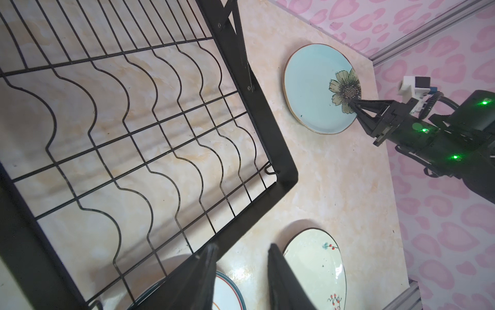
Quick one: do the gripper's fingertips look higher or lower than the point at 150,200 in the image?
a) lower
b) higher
a)
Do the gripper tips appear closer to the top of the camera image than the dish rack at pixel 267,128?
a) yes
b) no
b)
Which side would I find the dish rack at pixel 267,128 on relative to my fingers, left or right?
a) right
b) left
a)
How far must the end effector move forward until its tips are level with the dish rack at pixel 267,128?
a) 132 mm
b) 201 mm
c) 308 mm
b)
